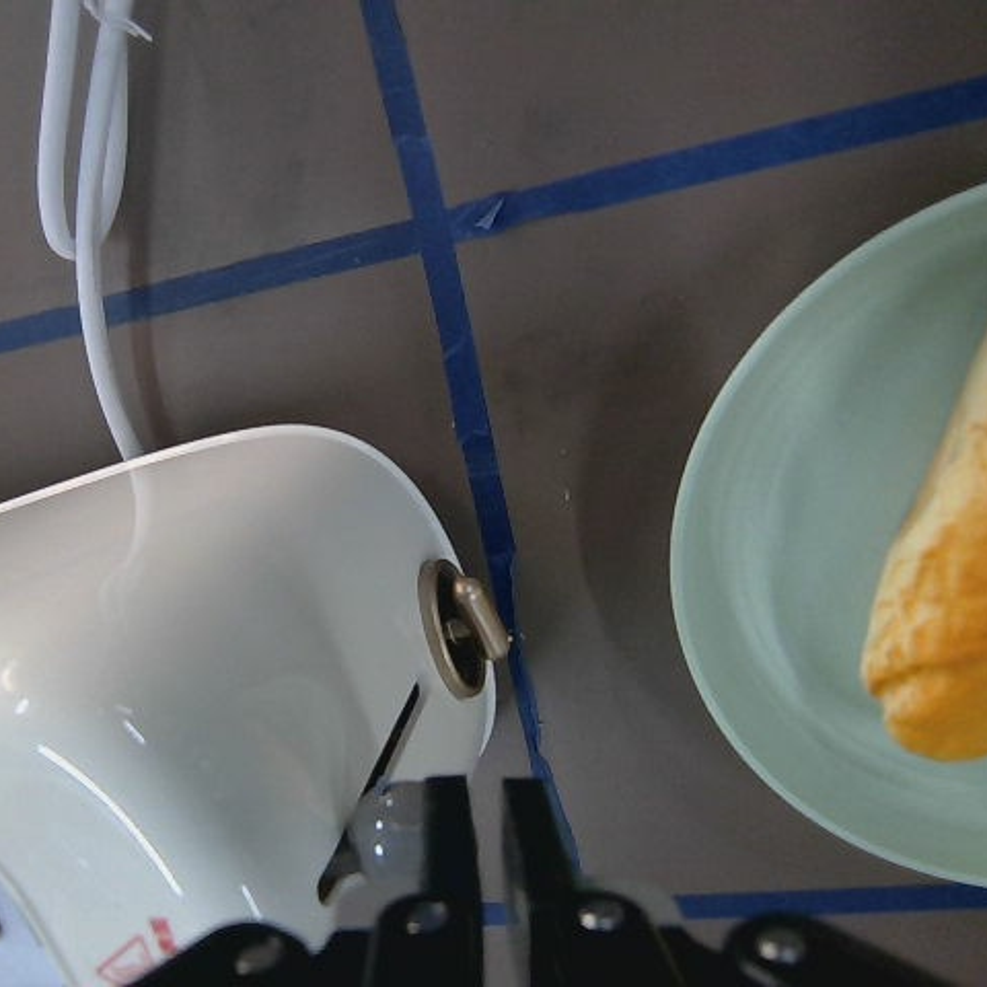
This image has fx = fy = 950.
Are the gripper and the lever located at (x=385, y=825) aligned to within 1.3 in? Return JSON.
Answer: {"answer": true}
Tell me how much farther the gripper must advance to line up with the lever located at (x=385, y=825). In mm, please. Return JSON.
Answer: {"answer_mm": 13}
